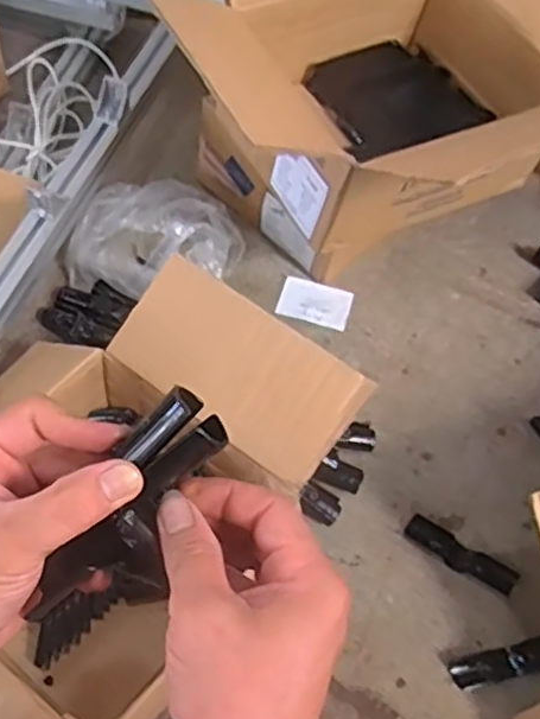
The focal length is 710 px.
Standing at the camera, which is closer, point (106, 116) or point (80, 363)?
point (80, 363)

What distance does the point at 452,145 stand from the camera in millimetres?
836

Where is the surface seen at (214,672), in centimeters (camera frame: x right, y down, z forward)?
(-2.1, 12.0, 26.0)

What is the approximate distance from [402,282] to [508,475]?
12.36 inches

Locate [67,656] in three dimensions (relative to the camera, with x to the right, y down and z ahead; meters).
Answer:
(-0.215, 0.318, 0.699)

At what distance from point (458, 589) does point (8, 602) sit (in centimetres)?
64.5

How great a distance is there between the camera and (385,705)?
0.74 metres

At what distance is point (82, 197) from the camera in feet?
2.98

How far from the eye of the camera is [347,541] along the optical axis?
834 millimetres

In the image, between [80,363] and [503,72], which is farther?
[503,72]

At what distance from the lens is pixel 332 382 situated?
2.456 ft

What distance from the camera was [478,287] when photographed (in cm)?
110.0

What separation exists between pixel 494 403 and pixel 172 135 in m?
0.65

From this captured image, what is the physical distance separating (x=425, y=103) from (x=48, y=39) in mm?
631

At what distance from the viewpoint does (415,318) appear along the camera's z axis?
3.461 feet

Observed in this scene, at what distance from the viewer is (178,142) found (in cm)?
121.2

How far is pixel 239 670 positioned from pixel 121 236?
2.634ft

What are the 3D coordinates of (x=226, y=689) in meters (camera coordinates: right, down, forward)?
(-0.016, 0.125, 0.256)

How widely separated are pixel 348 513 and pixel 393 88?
23.62 inches

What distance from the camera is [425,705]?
29.44 inches

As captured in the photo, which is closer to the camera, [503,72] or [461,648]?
[461,648]
